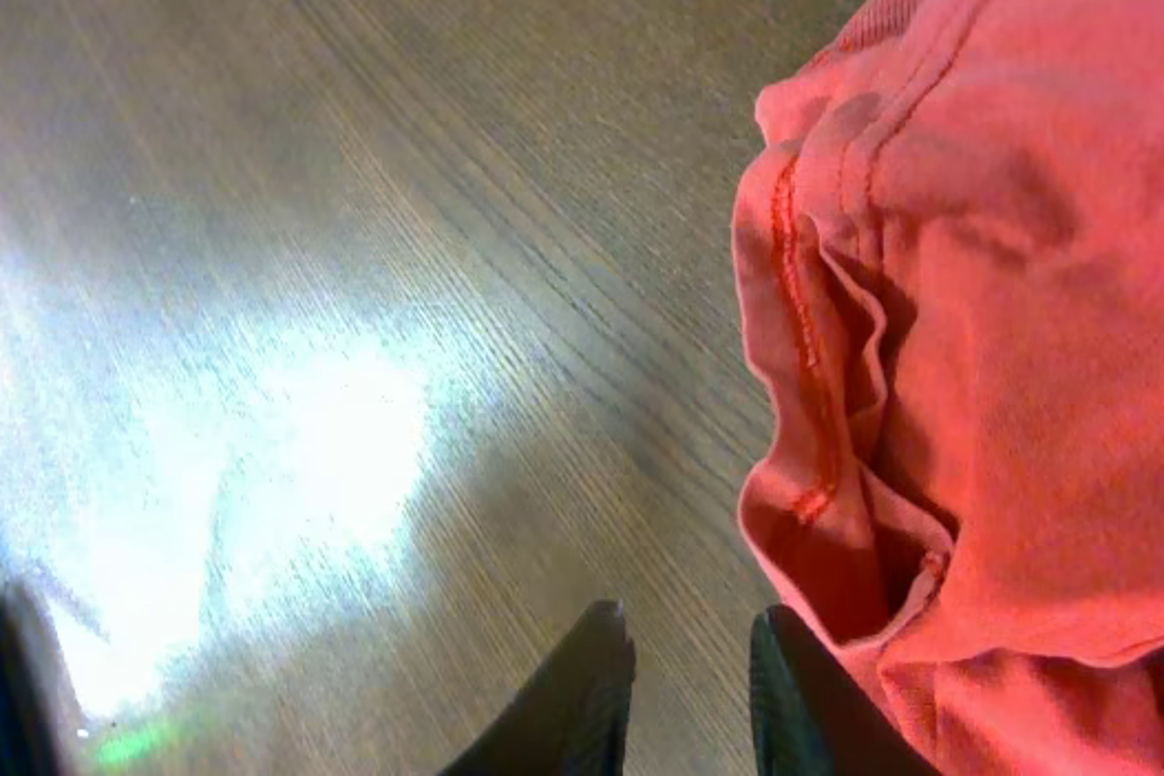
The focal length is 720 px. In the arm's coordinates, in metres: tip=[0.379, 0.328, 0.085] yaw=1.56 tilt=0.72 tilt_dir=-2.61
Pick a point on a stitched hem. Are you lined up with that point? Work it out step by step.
Stitched hem: pixel (787, 268)
Where the gripper would land if it went straight down: (792, 594)
Error right in the image ≈ 0.000 m
Error up in the image ≈ 0.066 m
Image right, in the arm's axes = (cos(yaw), sin(yaw)) = (cos(1.56), sin(1.56)) = (0.011, 1.000)
Image up, in the arm's axes = (-sin(yaw), cos(yaw)) = (-1.000, 0.011)
Move = error right × image right + error up × image up = 0.000 × (0.011, 1.000) + 0.066 × (-1.000, 0.011) = (-0.066, 0.001) m
Target = tip + move = (0.379, 0.328) + (-0.066, 0.001) = (0.313, 0.329) m
Length of the move = √((-0.066)² + 0.001²) = 0.066 m
Lined up (within 0.02 m)? 0.066 ≥ 0.02, so no
